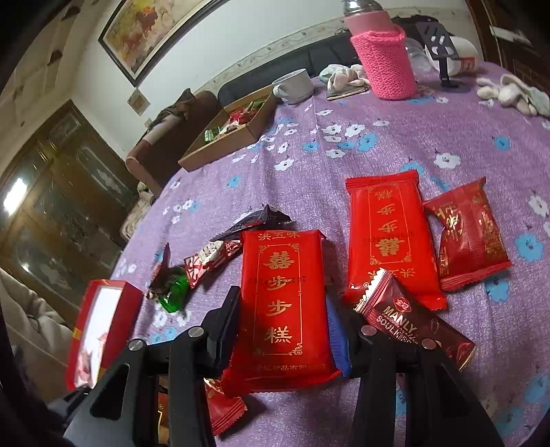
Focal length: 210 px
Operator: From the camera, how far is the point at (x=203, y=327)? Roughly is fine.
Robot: about 0.08 m
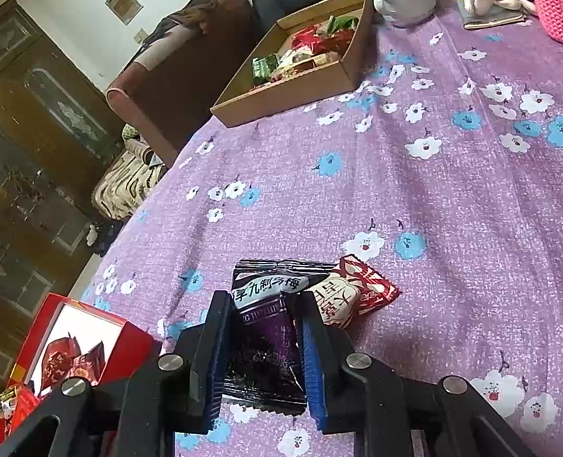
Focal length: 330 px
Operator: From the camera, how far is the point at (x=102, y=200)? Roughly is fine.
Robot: about 2.32 m
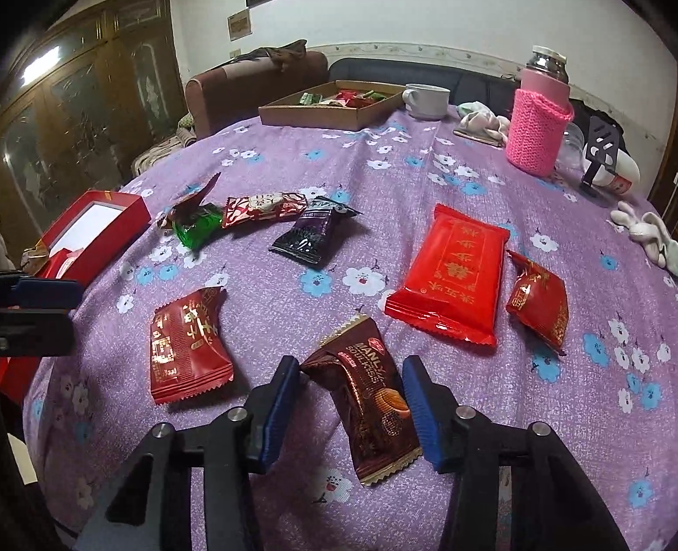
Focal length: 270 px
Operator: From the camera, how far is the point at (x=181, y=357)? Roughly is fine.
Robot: about 0.12 m
